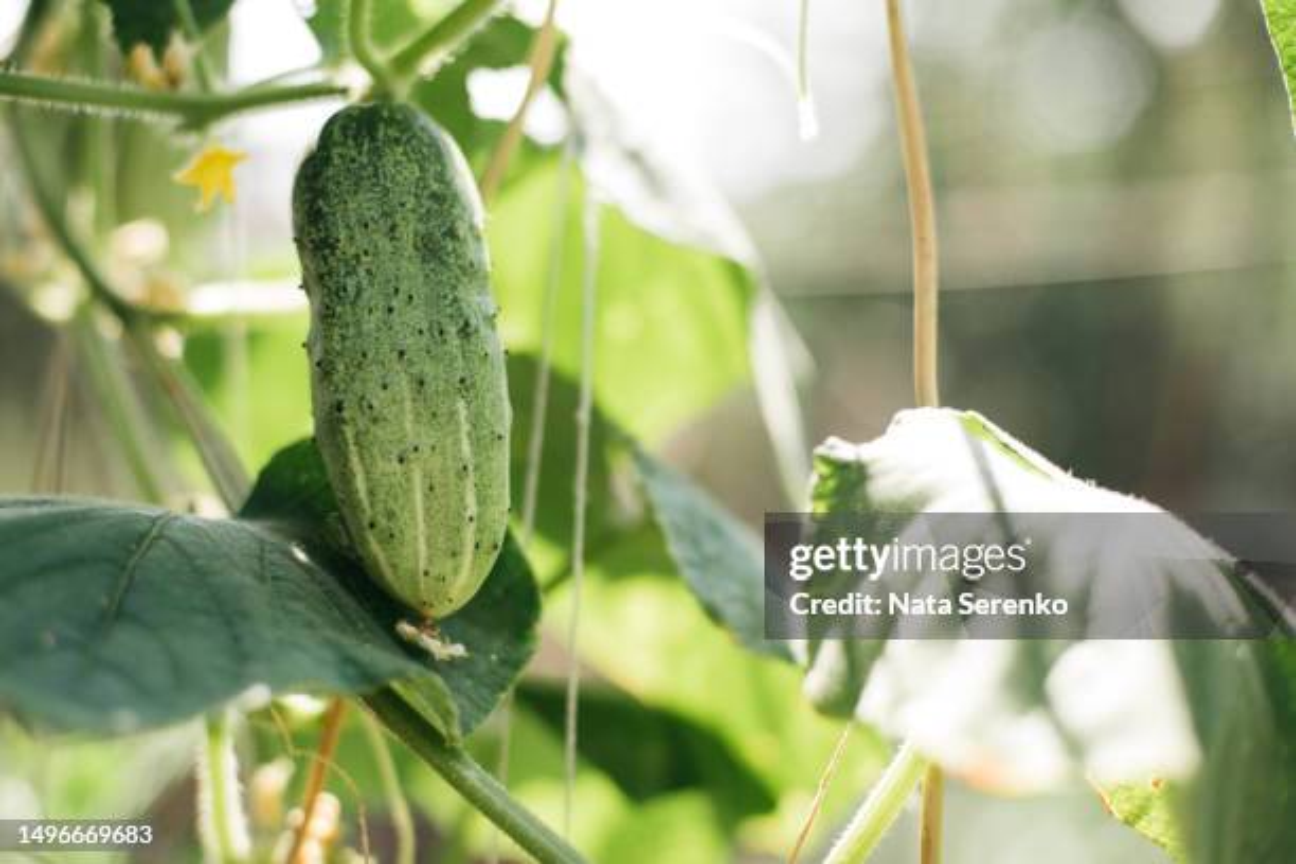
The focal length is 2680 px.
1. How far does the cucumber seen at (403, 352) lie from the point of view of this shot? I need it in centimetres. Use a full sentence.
The depth of the cucumber seen at (403, 352) is 51.7 cm.
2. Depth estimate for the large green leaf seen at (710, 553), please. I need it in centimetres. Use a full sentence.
In camera coordinates, the large green leaf seen at (710, 553) has a depth of 66.6 cm.
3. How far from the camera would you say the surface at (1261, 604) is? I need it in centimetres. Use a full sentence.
Along the camera's viewing axis, the surface at (1261, 604) is 49.6 cm out.
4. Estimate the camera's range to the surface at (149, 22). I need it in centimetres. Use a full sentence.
The surface at (149, 22) lies at roughly 63.3 cm from the camera.
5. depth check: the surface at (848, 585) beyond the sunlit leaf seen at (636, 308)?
No.
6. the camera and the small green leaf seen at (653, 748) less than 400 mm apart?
No.
